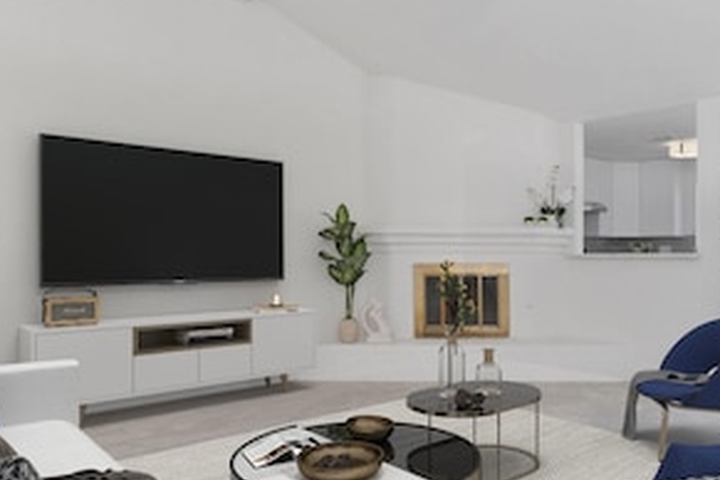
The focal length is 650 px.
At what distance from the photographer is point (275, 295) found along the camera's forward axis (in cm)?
554

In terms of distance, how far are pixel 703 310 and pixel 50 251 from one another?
4.69 m

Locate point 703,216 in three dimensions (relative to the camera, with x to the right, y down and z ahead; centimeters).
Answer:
(277, -19, 485)

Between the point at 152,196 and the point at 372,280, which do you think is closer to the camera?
the point at 152,196

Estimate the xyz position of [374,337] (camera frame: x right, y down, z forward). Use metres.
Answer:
(0.18, 0.86, 5.75)

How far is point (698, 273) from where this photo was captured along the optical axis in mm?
4876

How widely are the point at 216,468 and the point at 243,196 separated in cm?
242

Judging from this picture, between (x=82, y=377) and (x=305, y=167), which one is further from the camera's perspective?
(x=305, y=167)

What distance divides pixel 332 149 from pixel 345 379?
1.99 meters

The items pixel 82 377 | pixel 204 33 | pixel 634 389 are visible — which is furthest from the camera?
pixel 204 33

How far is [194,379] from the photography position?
4.77m

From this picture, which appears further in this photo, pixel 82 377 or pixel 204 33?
pixel 204 33

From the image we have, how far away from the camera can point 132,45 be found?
5.01 metres

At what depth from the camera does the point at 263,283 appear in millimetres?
5550

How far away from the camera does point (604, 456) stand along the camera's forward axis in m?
3.24

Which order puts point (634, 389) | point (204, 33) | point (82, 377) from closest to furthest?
point (634, 389) < point (82, 377) < point (204, 33)

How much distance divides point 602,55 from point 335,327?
125 inches

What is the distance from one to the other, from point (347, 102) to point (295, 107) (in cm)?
51

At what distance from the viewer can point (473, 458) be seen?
8.69ft

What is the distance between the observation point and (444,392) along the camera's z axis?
313cm

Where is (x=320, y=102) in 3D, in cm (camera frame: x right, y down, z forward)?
(-28, -117, 581)

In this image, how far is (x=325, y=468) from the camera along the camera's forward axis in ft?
7.53

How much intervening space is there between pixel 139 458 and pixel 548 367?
3.21m
